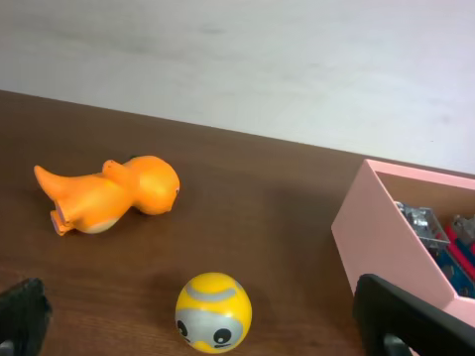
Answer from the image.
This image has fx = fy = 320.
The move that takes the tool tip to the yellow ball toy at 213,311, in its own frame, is 1 cm to the right, 11 cm down and 9 cm forward.
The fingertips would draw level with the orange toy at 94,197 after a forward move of 20 cm.
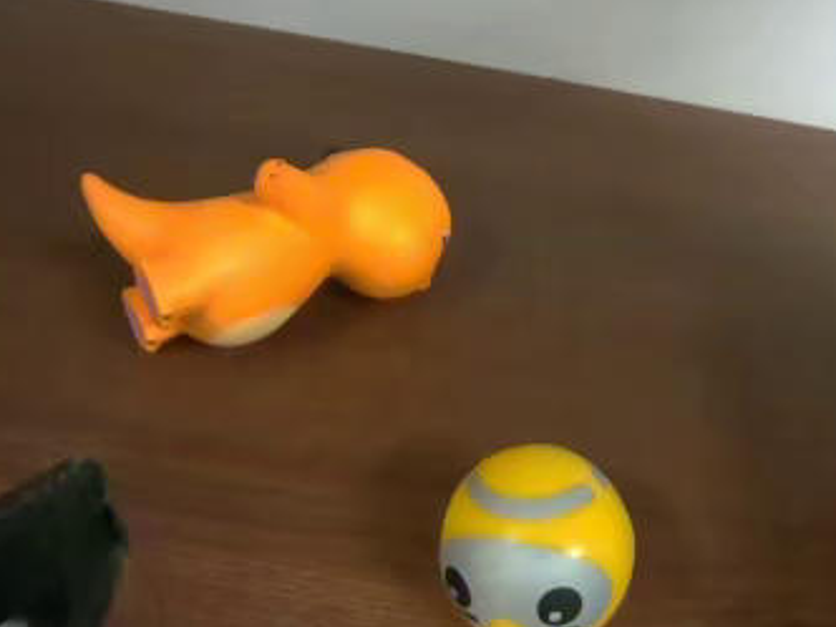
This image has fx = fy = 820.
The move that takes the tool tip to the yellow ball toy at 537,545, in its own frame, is 1 cm to the right, 11 cm down and 9 cm forward.
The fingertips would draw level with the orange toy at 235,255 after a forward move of 20 cm.
